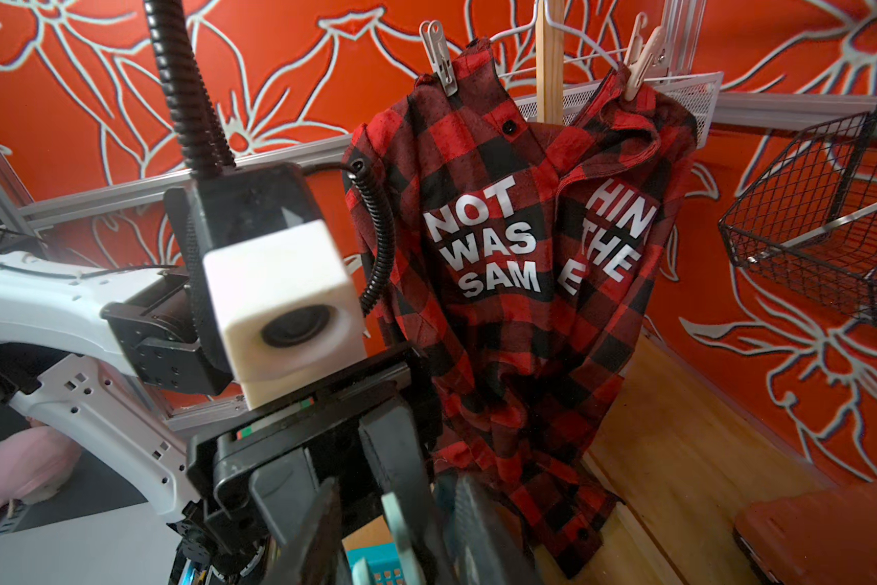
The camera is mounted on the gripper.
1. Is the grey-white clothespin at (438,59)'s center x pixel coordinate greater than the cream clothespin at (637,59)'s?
no
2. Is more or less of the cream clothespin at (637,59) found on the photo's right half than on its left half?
more
